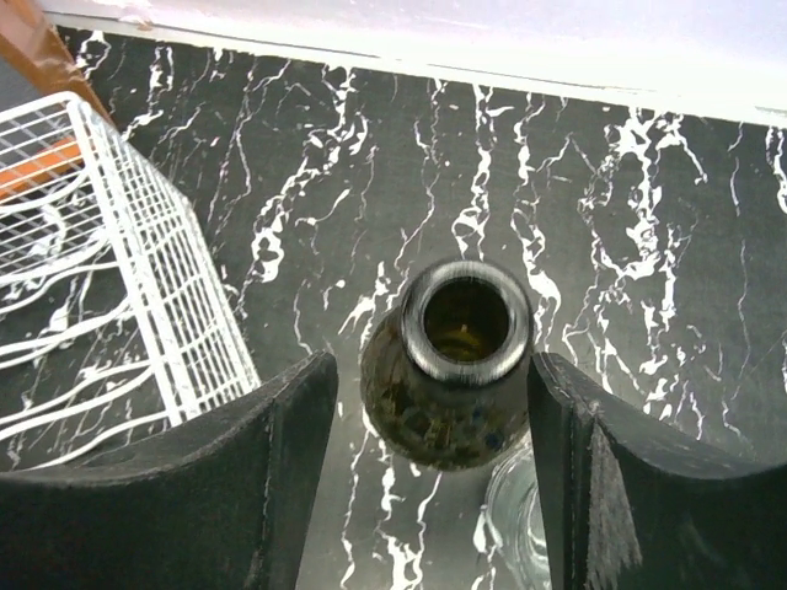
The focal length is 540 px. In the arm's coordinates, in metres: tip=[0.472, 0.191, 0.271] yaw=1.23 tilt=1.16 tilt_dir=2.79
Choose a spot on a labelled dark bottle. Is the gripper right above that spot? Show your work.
Labelled dark bottle: pixel (458, 306)
Where the gripper would land: (432, 363)
Offset right in the picture: about 0.006 m
Offset up in the picture: about 0.007 m
Picture right, in the arm's axes = (cos(yaw), sin(yaw)) = (cos(1.23), sin(1.23)) = (0.334, 0.942)
Picture up, in the arm's axes = (-sin(yaw), cos(yaw)) = (-0.942, 0.334)
Move = offset right * picture right + offset up * picture up = 0.006 * (0.334, 0.942) + 0.007 * (-0.942, 0.334) = (-0.005, 0.008) m
New position = tip + move = (0.472, 0.191) + (-0.005, 0.008) = (0.467, 0.199) m
Length of the move = sqrt((-0.005)^2 + 0.008^2) = 0.009 m
Lined up (within 0.02 m)? 0.009 < 0.02, so yes
